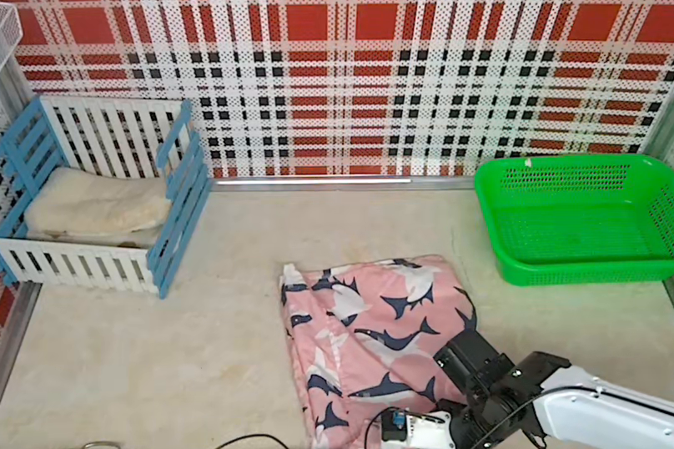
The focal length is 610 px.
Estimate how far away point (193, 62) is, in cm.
107.7
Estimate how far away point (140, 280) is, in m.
1.041
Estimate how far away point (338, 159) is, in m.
1.273
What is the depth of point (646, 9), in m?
0.993
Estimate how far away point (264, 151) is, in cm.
125.4
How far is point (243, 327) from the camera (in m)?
1.028
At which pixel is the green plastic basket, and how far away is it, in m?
(584, 219), 1.195 m
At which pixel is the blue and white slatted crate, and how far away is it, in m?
(99, 189), 1.175 m
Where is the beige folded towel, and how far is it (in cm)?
(68, 202), 114.0 cm
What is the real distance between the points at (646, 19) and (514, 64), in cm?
21.5
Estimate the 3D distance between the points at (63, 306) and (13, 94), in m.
0.381
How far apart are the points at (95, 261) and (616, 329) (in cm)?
87.5
